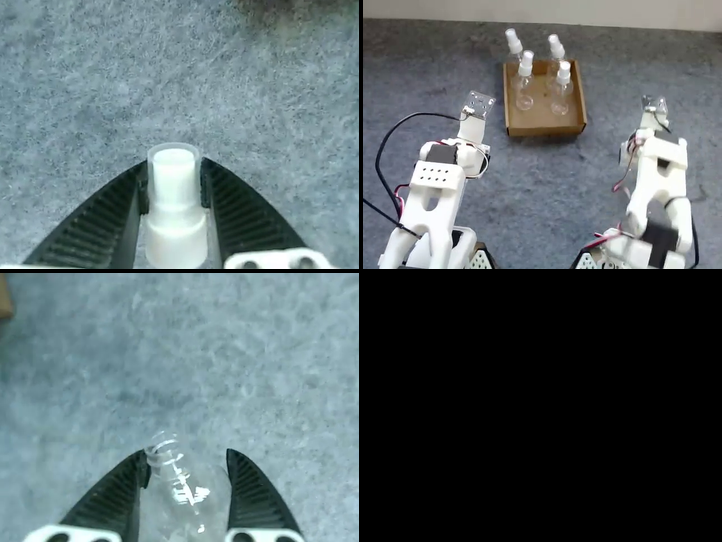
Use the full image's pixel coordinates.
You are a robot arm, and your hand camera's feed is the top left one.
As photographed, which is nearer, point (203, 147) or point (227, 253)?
point (227, 253)

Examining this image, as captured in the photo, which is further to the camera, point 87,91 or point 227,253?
point 87,91

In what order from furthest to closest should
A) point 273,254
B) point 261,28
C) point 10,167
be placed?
point 10,167 → point 261,28 → point 273,254

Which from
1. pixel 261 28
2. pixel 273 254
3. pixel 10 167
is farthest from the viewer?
pixel 10 167

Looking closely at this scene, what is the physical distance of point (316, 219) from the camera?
0.577 ft

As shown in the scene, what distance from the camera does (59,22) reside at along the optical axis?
17.3 centimetres

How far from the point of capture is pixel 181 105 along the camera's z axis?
0.17 meters

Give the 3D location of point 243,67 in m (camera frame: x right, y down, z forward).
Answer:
(0.033, -0.034, 0.169)

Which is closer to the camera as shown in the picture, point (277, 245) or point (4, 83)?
point (277, 245)

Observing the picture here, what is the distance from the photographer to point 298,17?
0.536 feet

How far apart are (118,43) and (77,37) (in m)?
0.02

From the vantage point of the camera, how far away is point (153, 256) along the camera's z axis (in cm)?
13.2

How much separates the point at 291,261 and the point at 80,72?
140 millimetres

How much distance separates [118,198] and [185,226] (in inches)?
1.21

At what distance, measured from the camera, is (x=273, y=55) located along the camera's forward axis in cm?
16.7

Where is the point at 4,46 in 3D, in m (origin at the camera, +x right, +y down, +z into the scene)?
(-0.095, -0.048, 0.177)

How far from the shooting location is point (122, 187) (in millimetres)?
117

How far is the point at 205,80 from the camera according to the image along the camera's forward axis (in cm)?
17.1

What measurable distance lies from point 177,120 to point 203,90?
2.1 cm

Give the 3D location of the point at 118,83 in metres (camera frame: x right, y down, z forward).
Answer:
(-0.033, -0.027, 0.175)

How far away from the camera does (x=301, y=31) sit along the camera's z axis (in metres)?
0.16

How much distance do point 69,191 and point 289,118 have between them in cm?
12.5

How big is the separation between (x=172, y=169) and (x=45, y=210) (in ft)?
0.34
